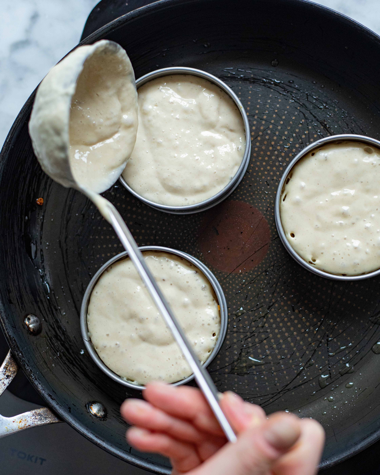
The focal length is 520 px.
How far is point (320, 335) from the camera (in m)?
0.369
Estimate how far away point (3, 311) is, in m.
0.367
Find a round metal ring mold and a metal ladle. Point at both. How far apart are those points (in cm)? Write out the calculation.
Round metal ring mold: at (244, 160), depth ≈ 34.4 cm
Metal ladle: at (161, 305), depth ≈ 27.3 cm
Gap in the image plane ≈ 10.0 cm
Depth gap = 34.4 - 27.3 = 7.1 cm
Total distance = sqrt(gap in the image plane^2 + depth gap^2) = sqrt(10.0^2 + 7.1^2) = 12.3 cm
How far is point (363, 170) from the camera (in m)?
0.348
